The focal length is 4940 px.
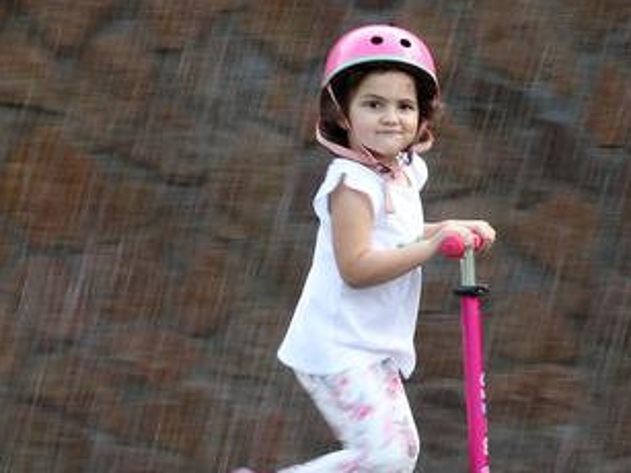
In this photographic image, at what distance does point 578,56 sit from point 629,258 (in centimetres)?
75

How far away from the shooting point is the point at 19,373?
1674 centimetres

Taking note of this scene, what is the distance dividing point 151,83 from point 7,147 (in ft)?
1.77

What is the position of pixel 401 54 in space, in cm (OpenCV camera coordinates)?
(20, -42, 1134)

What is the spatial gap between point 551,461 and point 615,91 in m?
1.32

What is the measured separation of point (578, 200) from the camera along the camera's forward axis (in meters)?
16.6

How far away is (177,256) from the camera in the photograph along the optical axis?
16705mm

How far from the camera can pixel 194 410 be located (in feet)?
54.4

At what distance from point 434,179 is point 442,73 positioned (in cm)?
41

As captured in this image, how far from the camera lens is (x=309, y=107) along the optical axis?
16879mm

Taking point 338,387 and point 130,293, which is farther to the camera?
point 130,293

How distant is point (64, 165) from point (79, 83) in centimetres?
30

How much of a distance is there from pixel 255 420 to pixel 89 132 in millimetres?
1174

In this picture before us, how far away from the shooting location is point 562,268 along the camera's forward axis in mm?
16527

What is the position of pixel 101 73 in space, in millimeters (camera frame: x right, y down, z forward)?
(-734, -561, 16961)

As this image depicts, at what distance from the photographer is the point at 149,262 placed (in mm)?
16706

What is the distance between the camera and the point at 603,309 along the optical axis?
16.5 m

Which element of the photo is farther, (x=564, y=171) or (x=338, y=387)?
(x=564, y=171)

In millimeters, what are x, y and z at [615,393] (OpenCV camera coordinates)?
(996, 522, 16367)

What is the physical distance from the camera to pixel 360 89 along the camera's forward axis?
37.6 ft

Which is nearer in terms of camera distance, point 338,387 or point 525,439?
point 338,387
